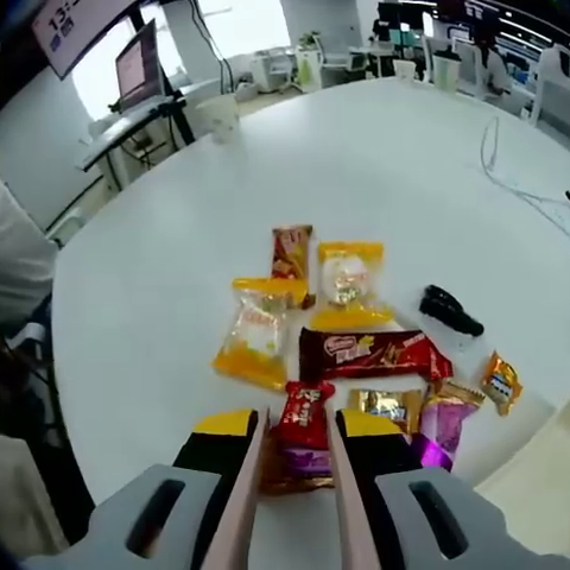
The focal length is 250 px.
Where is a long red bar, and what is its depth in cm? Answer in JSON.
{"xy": [378, 352], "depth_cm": 14.1}
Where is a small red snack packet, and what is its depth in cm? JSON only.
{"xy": [303, 413], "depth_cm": 12.3}
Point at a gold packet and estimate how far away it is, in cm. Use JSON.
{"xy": [500, 381], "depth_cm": 11.4}
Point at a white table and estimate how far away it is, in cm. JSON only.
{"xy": [151, 285], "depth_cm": 21.8}
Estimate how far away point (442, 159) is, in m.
0.26
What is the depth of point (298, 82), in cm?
275.7
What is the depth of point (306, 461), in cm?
10.7
